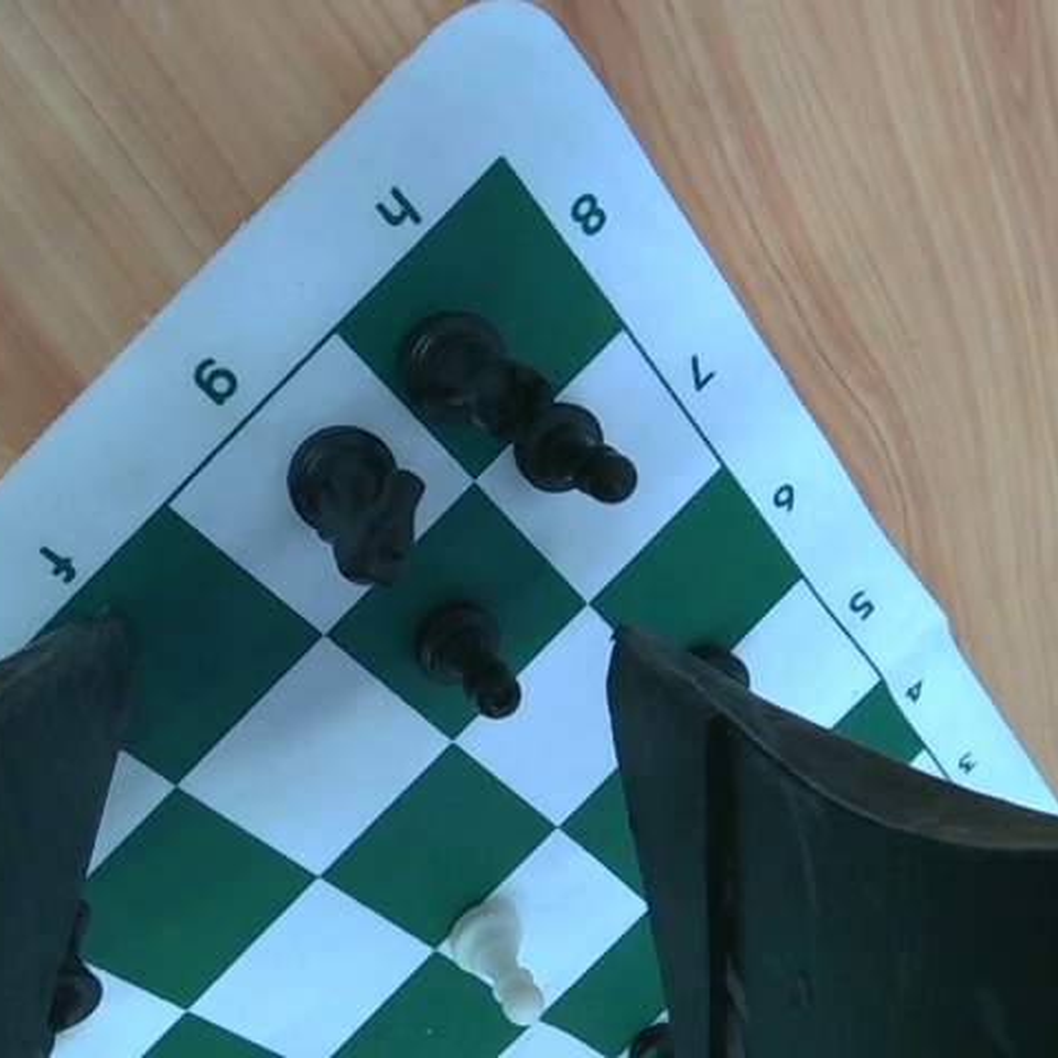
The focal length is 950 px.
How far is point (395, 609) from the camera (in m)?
0.17
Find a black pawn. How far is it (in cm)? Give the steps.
Position in the image: (459, 633)
Opposite edges: (445, 604), (483, 715)
Span in pixels = √((483 - 445)² + (715 - 604)²) = 117 px
True span ≈ 2.0 cm
Depth = focal length × true span / span in pixels = 950 × 2.0 / 117 = 16.2 cm
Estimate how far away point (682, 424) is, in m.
0.17
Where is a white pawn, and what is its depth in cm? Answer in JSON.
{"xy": [483, 937], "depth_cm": 19.7}
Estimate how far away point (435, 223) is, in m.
0.15
